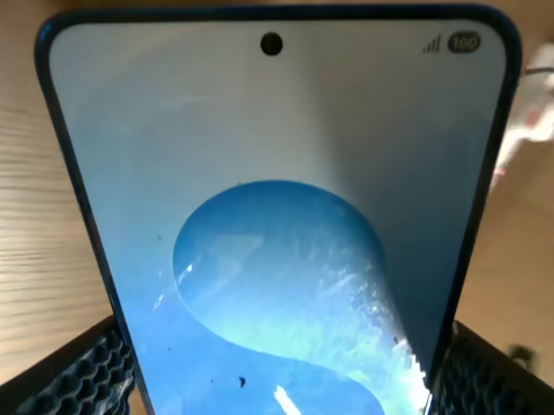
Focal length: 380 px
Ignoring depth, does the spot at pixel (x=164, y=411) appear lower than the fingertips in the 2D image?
yes
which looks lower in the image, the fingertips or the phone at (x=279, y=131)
the fingertips
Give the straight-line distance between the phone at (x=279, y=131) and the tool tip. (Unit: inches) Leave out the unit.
2.2
